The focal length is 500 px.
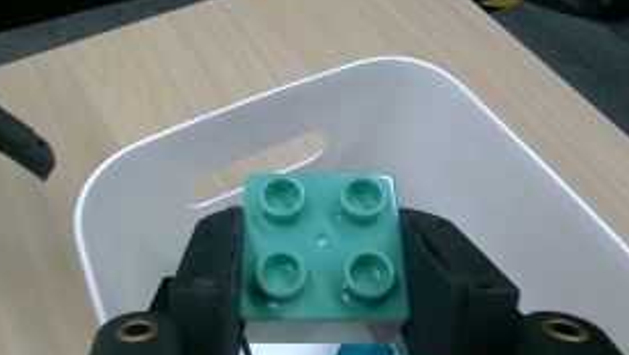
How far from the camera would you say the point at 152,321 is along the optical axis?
0.218ft

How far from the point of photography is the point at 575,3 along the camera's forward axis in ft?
5.21

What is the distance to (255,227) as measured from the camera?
9.8 centimetres

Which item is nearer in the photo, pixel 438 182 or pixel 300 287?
pixel 300 287

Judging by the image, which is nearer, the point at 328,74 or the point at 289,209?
the point at 289,209

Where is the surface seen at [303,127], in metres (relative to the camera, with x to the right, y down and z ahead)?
(-0.006, -0.025, 0.250)

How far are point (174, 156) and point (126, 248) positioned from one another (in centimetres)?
5.0

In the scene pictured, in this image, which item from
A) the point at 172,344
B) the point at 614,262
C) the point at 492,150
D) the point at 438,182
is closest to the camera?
the point at 172,344

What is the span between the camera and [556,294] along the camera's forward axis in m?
0.23

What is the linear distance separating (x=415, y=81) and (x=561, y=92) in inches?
10.78

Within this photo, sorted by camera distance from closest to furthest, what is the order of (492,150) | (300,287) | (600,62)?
(300,287), (492,150), (600,62)

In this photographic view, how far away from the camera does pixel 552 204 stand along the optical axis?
0.708 ft

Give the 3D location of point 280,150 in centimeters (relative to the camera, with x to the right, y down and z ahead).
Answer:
(-2.8, -2.1, 39.3)

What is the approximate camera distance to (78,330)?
296 mm

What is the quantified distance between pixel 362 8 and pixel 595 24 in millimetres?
1361

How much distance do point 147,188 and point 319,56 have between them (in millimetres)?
278

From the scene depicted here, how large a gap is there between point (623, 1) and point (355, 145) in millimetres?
1601

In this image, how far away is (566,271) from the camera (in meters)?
0.22

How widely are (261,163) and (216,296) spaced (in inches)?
12.49

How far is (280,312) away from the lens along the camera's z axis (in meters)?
0.09

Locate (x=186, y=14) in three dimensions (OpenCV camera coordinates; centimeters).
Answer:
(-12.3, -15.4, 47.7)

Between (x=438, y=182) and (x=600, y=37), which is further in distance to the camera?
(x=600, y=37)

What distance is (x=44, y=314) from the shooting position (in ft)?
0.98
